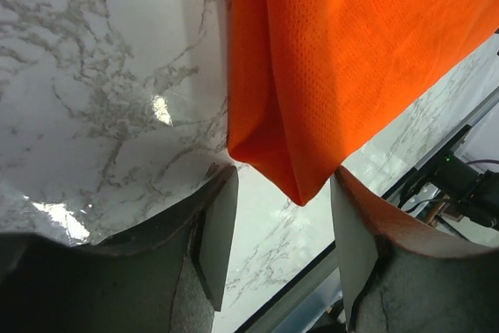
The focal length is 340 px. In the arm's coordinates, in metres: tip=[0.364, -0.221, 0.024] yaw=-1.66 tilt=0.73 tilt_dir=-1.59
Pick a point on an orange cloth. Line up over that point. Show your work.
Orange cloth: pixel (356, 10)
Going straight down, the gripper lands at: (259, 151)
Offset right in the image ≈ 0.026 m
Offset up in the image ≈ 0.068 m
Image right, in the arm's axes = (cos(yaw), sin(yaw)) = (cos(-1.66), sin(-1.66)) = (-0.089, -0.996)
Image up, in the arm's axes = (-sin(yaw), cos(yaw)) = (0.996, -0.089)
Move = offset right * image right + offset up * image up = 0.026 * (-0.089, -0.996) + 0.068 * (0.996, -0.089) = (0.065, -0.032) m
New position = tip + move = (0.364, -0.221) + (0.065, -0.032) = (0.429, -0.253) m
Length of the move = sqrt(0.065^2 + (-0.032)^2) = 0.072 m
Lined up before moving (within 0.02 m)? 0.072 >= 0.02, so no
